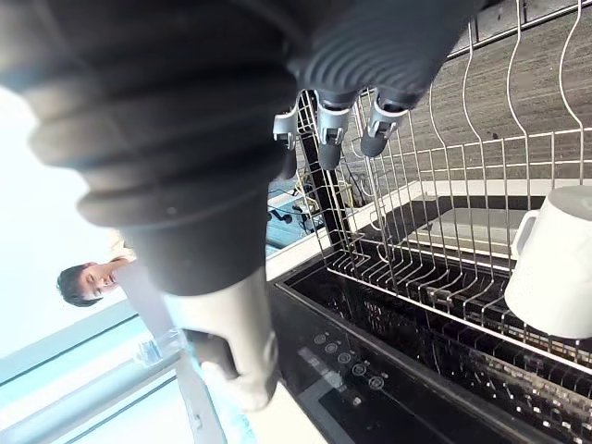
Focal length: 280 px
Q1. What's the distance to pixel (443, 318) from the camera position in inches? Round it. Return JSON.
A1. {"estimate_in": 15}

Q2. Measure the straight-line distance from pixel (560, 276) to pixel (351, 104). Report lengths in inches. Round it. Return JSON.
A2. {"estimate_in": 8}

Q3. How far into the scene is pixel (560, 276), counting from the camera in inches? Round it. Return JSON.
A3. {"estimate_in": 8}

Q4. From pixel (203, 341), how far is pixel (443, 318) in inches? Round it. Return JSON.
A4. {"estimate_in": 15}

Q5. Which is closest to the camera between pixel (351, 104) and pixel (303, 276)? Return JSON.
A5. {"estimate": "pixel (351, 104)"}

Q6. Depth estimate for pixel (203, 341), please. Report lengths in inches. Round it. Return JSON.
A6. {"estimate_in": 3}

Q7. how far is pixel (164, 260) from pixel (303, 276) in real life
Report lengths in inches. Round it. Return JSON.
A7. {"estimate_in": 23}

